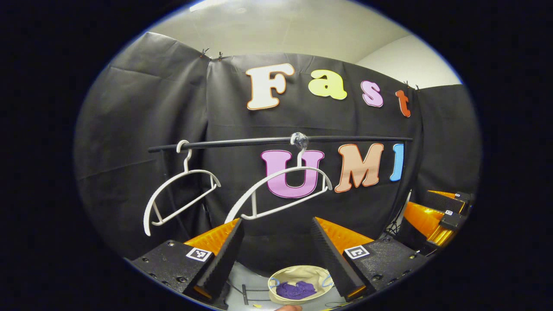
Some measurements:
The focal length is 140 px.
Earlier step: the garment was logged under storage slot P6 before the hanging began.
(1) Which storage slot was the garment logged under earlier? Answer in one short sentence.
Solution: The garment was logged under storage slot P6.
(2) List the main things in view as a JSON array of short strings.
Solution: ["black rail", "white hangers", "colourful letters", "black backdrop", "gripper fingers", "cream basket", "purple cloth"]
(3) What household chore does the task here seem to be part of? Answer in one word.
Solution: Laundry
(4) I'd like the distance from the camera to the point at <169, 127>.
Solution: 40.8 centimeters.
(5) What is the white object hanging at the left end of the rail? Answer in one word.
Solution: Hanger
